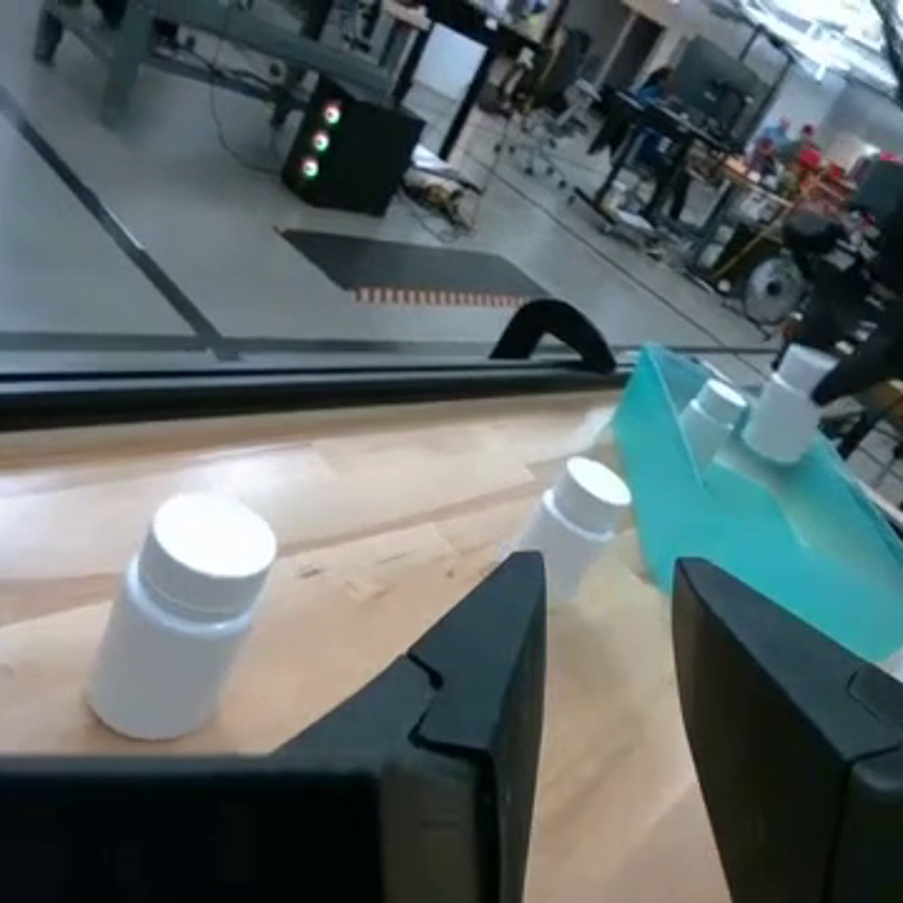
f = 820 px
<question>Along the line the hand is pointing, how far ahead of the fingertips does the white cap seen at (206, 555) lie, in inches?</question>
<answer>4.3</answer>
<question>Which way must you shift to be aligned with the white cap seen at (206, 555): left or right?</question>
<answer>left</answer>
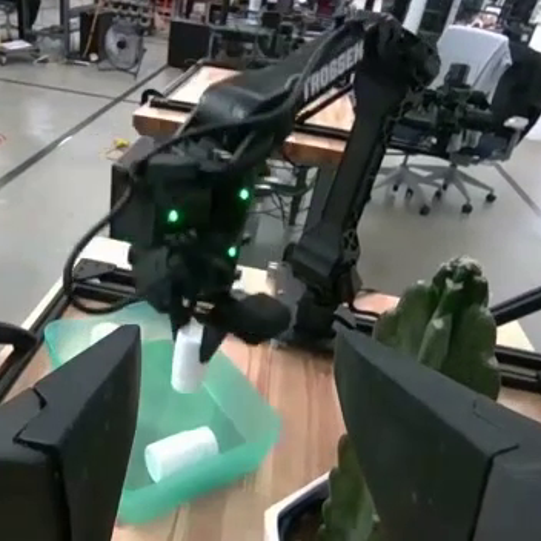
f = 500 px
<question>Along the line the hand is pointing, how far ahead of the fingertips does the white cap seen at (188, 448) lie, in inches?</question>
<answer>12.9</answer>
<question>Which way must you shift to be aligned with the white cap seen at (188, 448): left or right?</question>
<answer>left</answer>
